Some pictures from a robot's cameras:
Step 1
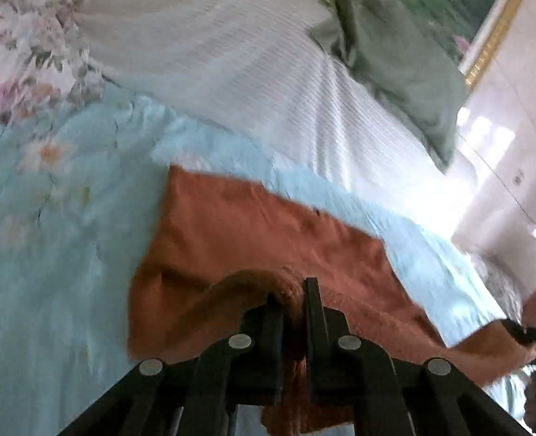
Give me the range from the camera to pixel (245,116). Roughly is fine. 630 mm
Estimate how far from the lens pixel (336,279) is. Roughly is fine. 469 mm
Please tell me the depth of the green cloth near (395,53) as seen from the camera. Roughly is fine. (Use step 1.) 616 mm
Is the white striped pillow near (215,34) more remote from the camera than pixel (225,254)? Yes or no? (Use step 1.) yes
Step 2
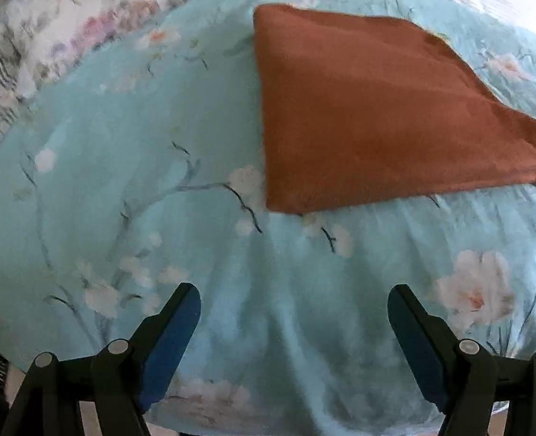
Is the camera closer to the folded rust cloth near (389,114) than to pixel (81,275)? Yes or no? no
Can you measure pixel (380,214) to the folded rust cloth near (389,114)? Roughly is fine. 72 mm
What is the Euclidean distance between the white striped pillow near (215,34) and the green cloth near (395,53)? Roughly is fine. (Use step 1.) 450 mm
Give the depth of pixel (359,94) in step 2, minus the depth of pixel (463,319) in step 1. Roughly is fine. -348 mm
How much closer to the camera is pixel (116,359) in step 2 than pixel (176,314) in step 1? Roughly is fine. 194 mm
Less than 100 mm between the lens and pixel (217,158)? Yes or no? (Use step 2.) no
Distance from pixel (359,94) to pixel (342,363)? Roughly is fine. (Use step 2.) 175 mm
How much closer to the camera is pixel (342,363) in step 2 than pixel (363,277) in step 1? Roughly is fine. 375 mm
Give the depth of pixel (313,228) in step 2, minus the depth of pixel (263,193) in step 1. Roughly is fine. -372 mm
